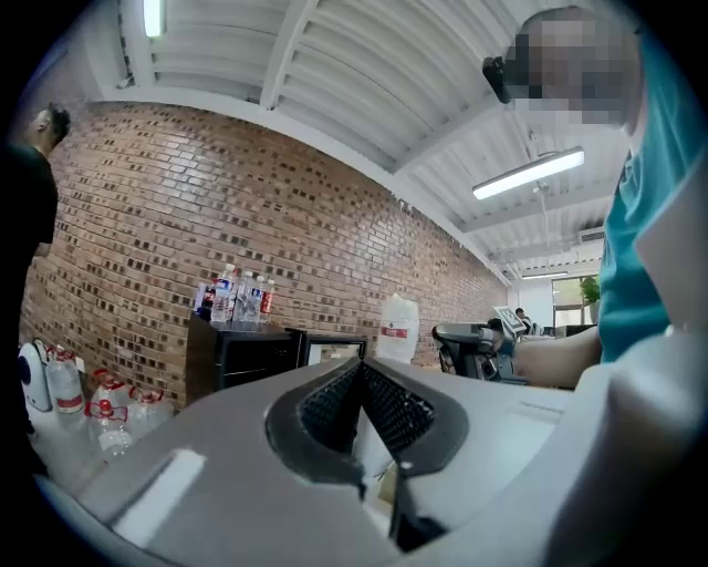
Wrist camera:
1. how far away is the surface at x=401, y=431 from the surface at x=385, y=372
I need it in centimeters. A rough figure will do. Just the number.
3
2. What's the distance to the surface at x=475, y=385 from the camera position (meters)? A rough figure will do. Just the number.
0.06
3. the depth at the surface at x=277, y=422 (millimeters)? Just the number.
44
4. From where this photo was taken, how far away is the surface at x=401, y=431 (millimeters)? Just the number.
64
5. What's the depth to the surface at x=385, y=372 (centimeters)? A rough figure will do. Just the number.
9
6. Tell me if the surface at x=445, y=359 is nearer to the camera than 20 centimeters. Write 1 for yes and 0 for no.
0
